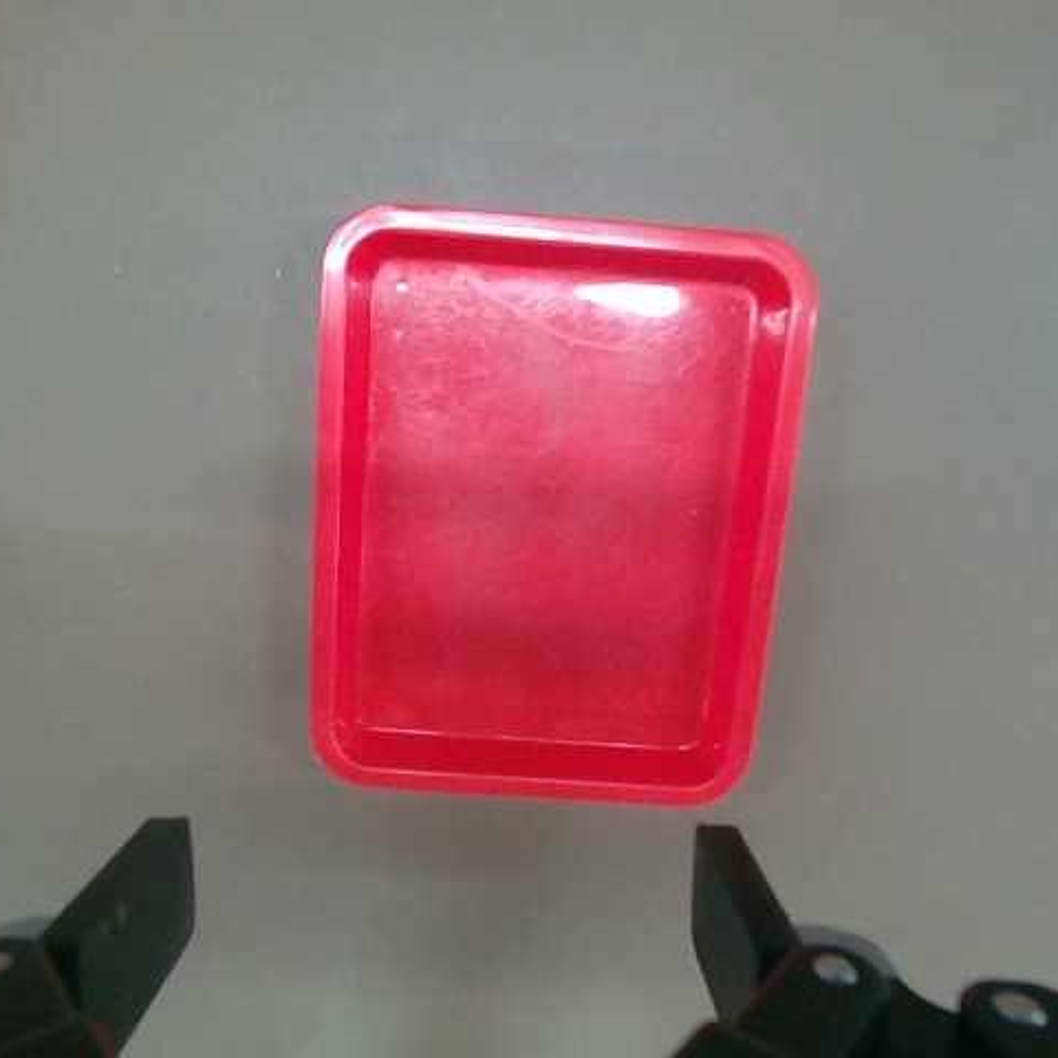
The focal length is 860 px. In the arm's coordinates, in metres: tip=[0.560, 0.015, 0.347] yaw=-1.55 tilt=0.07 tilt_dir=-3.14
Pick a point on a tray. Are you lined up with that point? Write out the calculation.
Tray: pixel (558, 424)
Where the gripper would land: (485, 524)
Offset right in the image ≈ 0.043 m
Offset up in the image ≈ 0.059 m
Image right, in the arm's axes = (cos(yaw), sin(yaw)) = (cos(-1.55), sin(-1.55)) = (0.021, -1.000)
Image up, in the arm's axes = (-sin(yaw), cos(yaw)) = (1.000, 0.021)
Move = offset right × image right + offset up × image up = 0.043 × (0.021, -1.000) + 0.059 × (1.000, 0.021) = (0.060, -0.042) m
Target = tip + move = (0.560, 0.015) + (0.060, -0.042) = (0.620, -0.027) m
Length of the move = √(0.060² + (-0.042)²) = 0.073 m
Lined up (within 0.02 m)? 0.073 ≥ 0.02, so no
